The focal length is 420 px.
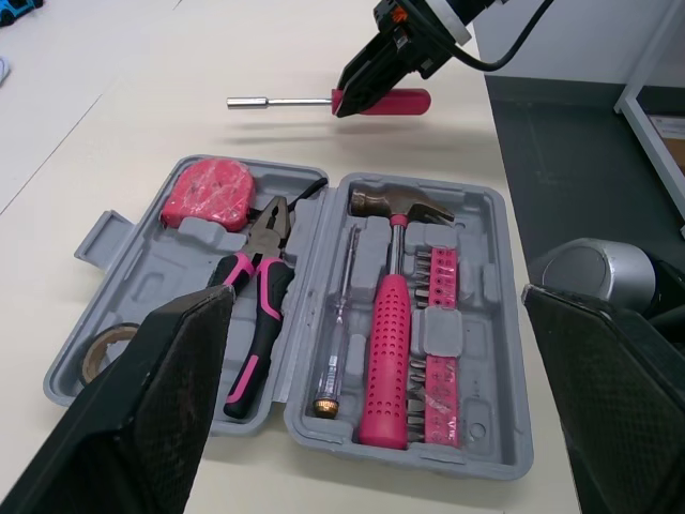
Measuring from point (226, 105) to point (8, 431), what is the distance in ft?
1.035

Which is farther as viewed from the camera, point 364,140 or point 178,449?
point 364,140

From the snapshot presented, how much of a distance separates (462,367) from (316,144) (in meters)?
0.231

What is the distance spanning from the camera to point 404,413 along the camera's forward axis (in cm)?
20.9

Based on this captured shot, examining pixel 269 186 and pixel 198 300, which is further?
pixel 269 186

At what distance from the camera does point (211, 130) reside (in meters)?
0.388

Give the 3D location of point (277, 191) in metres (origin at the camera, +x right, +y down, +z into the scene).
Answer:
(-0.053, -0.051, 0.326)

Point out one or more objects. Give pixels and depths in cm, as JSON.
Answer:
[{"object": "pink tape measure", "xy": [207, 194], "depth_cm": 29.6}, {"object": "hammer", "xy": [387, 354], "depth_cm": 22.5}, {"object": "grey tool case", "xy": [491, 322], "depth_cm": 25.5}]

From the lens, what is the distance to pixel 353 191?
11.97 inches

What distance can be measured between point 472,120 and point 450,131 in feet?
0.100

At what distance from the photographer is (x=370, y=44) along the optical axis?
1.100 ft

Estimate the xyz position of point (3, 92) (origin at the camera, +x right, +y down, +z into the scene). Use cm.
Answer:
(-35.1, -16.9, 42.7)

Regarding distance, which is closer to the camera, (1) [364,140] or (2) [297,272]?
(2) [297,272]

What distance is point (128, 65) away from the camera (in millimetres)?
467

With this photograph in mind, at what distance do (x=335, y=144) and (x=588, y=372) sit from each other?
32.6 cm

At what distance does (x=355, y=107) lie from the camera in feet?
1.195

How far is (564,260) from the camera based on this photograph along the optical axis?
380 millimetres

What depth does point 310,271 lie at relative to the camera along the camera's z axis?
25.9cm
